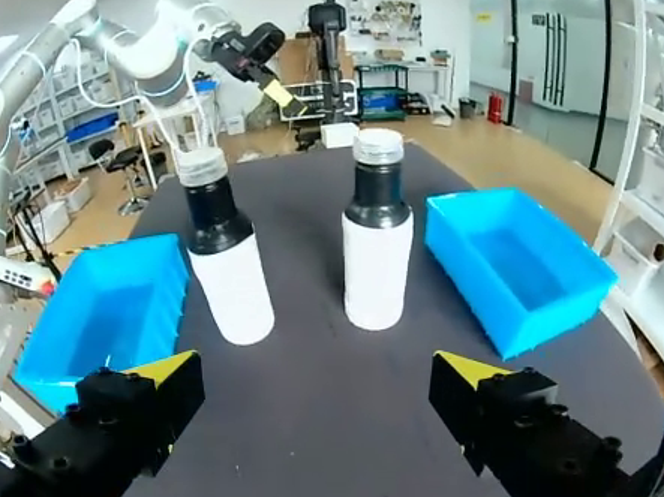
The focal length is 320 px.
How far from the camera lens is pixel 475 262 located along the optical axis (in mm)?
314

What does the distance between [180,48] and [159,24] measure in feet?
0.255

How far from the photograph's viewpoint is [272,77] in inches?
16.12

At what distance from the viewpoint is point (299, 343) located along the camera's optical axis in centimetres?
31.7

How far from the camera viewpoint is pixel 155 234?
50.4 centimetres

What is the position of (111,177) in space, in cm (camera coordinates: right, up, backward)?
(-256.3, 82.7, -298.1)

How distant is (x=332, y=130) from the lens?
252.0cm

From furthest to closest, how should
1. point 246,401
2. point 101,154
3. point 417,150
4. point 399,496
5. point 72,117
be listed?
point 72,117
point 101,154
point 417,150
point 246,401
point 399,496

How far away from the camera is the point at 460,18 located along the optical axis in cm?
367.7

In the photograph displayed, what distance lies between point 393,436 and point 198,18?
0.657 metres

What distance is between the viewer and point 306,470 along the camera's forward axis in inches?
8.21

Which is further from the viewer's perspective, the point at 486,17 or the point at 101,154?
the point at 486,17

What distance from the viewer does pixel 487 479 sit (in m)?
0.184

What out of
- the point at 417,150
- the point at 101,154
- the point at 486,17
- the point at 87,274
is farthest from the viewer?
the point at 486,17

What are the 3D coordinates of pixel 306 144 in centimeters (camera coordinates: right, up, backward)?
(-24.0, 98.6, -288.7)

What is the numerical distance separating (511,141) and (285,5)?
3346mm

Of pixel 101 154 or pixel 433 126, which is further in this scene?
pixel 433 126

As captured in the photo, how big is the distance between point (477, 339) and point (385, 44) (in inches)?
184.37

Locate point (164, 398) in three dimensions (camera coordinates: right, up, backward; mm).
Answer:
(-49, -44, -75)

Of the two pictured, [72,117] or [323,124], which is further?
[72,117]

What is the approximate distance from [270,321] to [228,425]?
12.3 centimetres

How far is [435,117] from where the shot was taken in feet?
12.884

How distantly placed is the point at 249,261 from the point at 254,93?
166.62 inches
